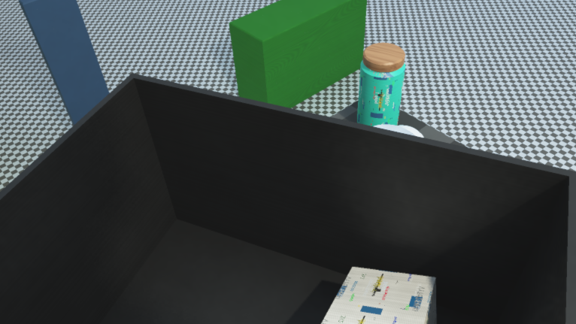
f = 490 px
depth to pixel (547, 210) (m): 0.392
the jar @ (380, 84) camera distance (m): 0.670
sensor-to-pixel (234, 283) distance (m): 0.561
estimated 3D distance, the jar @ (380, 84) to pixel (547, 210) (m): 0.321
pixel (231, 73) camera depth (m): 2.293
depth reading for pixel (7, 110) (m): 2.164
measured depth of pixel (383, 113) (m): 0.704
